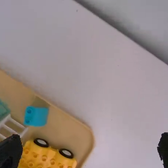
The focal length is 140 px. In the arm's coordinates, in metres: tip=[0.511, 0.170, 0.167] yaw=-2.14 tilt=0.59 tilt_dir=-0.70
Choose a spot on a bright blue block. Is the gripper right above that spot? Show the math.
Bright blue block: pixel (36, 116)
Spot straight below the gripper: (82, 119)
Error right in the picture ≈ -0.079 m
Error up in the picture ≈ 0.007 m
Picture right, in the arm's axes = (cos(yaw), sin(yaw)) = (cos(-2.14), sin(-2.14)) = (-0.539, -0.842)
Picture up, in the arm's axes = (-sin(yaw), cos(yaw)) = (0.842, -0.539)
Move = error right × picture right + error up × picture up = -0.079 × (-0.539, -0.842) + 0.007 × (0.842, -0.539) = (0.048, 0.063) m
New position = tip + move = (0.511, 0.170) + (0.048, 0.063) = (0.559, 0.233) m
Length of the move = √(0.048² + 0.063²) = 0.079 m
Lined up (within 0.02 m)? 0.079 ≥ 0.02, so no
